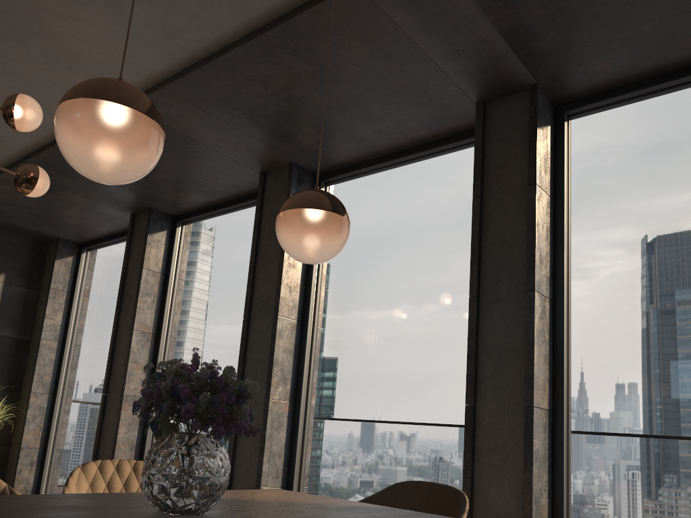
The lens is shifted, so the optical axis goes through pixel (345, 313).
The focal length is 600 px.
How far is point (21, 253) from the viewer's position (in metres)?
6.95

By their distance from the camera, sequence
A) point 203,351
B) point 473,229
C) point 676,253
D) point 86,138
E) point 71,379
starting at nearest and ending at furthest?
point 86,138, point 676,253, point 473,229, point 203,351, point 71,379

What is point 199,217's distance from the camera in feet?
18.8

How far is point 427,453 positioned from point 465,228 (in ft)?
4.71

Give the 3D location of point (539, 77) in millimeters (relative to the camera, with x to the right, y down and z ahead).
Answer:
(1073, -1305, 3297)

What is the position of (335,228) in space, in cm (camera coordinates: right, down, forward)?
(-3, -26, 182)

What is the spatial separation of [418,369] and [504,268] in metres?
0.90

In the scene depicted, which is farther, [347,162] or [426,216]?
[347,162]

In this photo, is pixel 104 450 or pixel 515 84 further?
pixel 104 450

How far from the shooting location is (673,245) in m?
3.00

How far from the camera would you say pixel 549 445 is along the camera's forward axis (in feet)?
10.2

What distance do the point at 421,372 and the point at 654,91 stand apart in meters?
2.05

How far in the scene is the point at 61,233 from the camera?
6784 millimetres

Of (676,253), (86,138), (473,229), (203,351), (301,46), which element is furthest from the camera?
(203,351)

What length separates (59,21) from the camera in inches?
127

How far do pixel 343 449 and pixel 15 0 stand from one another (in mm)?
3207

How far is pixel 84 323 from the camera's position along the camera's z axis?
677 centimetres

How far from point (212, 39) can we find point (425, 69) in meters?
1.18

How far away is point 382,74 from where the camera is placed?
3378 mm

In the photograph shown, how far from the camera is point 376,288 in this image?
417 centimetres

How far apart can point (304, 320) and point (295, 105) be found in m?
1.55

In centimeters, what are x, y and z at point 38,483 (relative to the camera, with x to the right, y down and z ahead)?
(-339, 188, 659)

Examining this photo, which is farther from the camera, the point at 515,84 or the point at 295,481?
the point at 295,481
